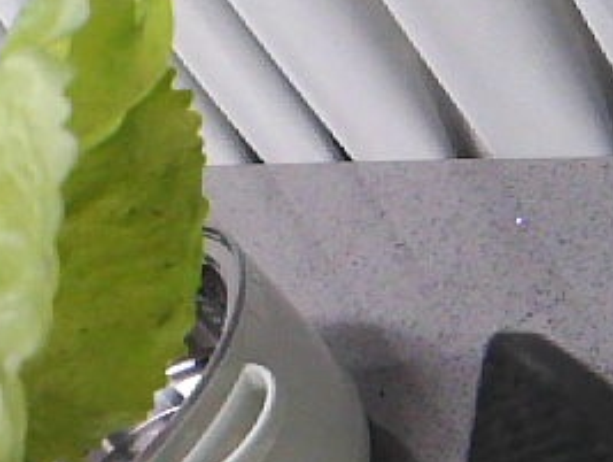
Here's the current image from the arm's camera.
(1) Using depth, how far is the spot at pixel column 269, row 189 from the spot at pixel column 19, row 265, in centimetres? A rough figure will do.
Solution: 82 centimetres.
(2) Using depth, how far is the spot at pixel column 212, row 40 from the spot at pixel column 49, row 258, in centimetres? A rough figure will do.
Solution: 78 centimetres.
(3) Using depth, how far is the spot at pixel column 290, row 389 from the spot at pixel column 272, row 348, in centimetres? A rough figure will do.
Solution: 2 centimetres.
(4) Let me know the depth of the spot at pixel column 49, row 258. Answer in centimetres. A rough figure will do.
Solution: 14 centimetres.
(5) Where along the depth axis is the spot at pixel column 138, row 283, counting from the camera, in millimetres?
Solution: 184 millimetres.
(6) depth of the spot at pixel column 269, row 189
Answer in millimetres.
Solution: 967 millimetres.
